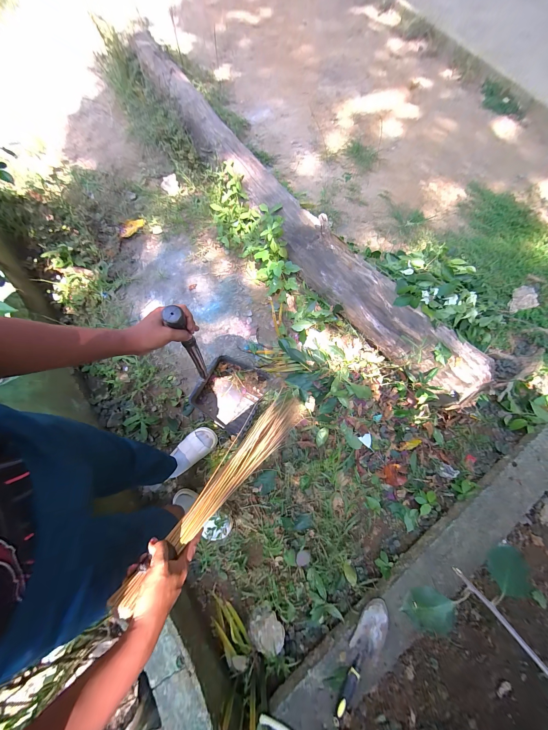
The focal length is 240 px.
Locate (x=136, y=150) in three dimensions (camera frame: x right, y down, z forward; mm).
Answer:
(-818, -1279, 1416)

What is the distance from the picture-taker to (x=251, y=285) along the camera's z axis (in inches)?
46.96

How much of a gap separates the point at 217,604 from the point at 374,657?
492 mm

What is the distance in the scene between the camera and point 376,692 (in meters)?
0.715

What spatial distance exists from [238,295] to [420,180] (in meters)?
1.259

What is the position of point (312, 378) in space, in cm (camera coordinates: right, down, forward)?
(16.6, 5.8, 101.7)

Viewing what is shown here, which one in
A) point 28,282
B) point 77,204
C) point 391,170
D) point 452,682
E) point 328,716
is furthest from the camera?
point 391,170

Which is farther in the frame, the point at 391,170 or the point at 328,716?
the point at 391,170

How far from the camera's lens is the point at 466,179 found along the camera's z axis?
135.8 centimetres

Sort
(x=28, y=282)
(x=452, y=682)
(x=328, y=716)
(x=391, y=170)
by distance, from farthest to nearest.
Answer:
(x=391, y=170), (x=28, y=282), (x=452, y=682), (x=328, y=716)

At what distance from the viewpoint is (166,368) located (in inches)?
41.40

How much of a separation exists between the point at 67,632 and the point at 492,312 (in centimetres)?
157.4

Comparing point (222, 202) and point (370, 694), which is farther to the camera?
point (222, 202)

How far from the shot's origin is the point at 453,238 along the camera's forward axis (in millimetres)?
1262

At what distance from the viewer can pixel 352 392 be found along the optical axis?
3.211ft

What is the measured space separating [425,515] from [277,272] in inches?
44.39

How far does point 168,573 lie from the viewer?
1.085 ft

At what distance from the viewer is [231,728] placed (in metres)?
0.606

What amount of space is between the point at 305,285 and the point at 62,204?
1358 millimetres

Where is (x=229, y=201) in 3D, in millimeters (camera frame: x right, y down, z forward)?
(-224, -819, 1192)

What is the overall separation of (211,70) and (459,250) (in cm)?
210.9

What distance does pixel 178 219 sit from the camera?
4.150 feet

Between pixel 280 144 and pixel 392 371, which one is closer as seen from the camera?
pixel 392 371
